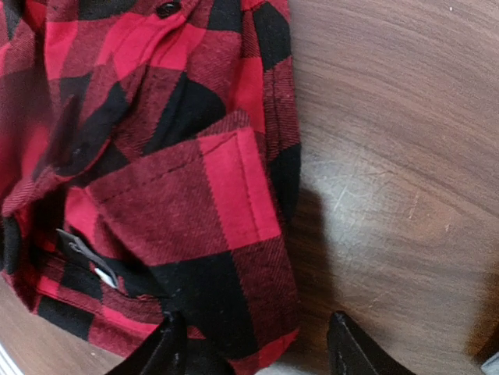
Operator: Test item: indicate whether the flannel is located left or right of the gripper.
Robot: left
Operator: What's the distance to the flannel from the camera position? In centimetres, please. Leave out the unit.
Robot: 8.8
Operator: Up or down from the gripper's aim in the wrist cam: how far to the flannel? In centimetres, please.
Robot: up 6.6
